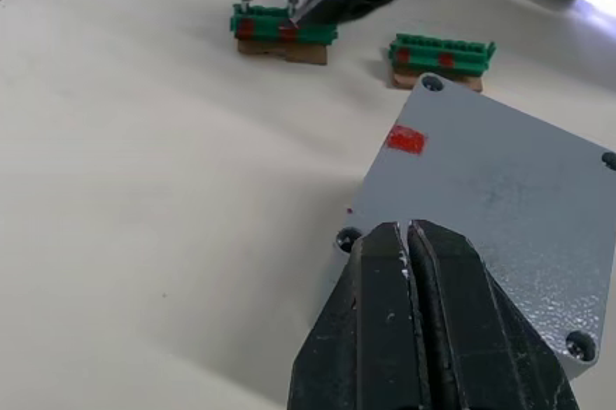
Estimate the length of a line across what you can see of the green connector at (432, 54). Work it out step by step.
True size ~ 4.6 cm
Opposite edges: (389, 50), (488, 60)
Size in the image = sqrt((488 - 389)**2 + (60 - 50)**2) = 100 px
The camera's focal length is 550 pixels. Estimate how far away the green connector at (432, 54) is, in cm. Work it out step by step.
Distance = focal length * true size / size in the image = 550 * 4.6 / 100 = 25.3 cm
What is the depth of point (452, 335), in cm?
6.4
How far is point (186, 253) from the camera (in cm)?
19.6
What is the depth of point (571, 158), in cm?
16.9
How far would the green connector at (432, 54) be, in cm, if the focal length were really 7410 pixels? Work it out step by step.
Distance = focal length * true size / size in the image = 7410 * 4.6 / 100 = 340.9 cm
